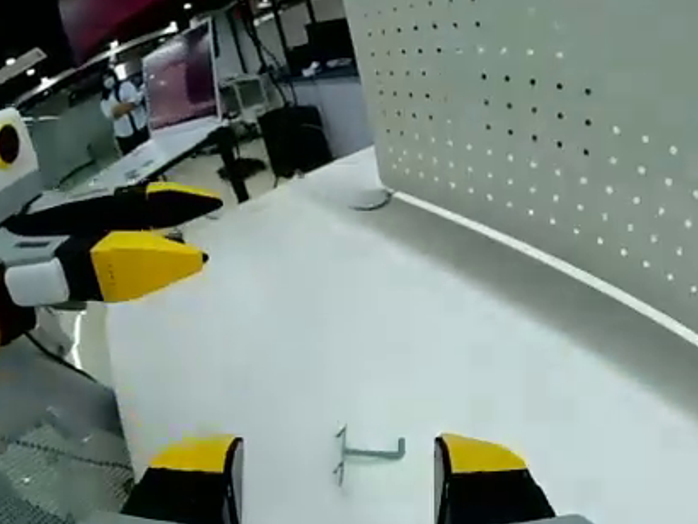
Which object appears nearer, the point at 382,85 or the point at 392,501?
the point at 392,501

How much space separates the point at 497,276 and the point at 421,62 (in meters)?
0.235

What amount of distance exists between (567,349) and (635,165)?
0.156 meters

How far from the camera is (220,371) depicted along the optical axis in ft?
0.971

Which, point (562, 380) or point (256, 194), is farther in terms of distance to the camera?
point (256, 194)

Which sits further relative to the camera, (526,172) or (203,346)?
(203,346)

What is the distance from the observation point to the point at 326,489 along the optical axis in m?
0.196

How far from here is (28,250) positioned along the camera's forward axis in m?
0.117

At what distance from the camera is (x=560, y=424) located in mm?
195

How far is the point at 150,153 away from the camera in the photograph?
0.691 meters

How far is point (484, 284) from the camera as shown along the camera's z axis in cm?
32.4

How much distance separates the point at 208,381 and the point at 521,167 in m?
0.347

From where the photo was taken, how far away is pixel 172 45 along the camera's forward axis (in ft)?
2.191

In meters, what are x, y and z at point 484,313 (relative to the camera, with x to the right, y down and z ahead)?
(0.118, 0.044, 0.295)

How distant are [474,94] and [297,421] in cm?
32.6

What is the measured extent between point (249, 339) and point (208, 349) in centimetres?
4.3

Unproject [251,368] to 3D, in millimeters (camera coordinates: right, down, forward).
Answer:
(-84, 92, 293)

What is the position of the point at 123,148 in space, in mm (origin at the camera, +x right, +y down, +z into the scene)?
(-2413, -1244, 3191)

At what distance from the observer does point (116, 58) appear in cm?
407.5

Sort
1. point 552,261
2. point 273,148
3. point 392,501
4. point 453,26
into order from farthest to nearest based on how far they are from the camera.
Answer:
point 273,148
point 552,261
point 453,26
point 392,501

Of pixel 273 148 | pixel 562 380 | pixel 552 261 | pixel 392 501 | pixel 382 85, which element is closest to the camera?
pixel 392 501

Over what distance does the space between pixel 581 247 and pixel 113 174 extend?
866 millimetres

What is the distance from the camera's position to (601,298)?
0.274 meters
